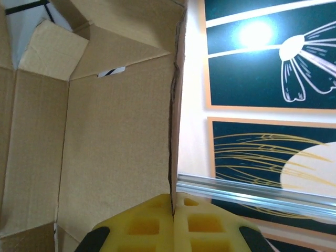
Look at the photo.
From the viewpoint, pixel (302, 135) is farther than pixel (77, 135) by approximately 22 centimeters.
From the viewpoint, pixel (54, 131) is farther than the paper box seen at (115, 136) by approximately 4 centimeters.
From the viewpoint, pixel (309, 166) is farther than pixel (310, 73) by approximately 12 centimeters.
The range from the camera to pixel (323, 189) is 50 centimeters.
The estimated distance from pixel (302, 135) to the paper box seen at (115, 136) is 41 centimeters.
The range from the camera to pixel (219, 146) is 52 centimeters.
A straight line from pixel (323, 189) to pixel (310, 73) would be 32 centimeters long.
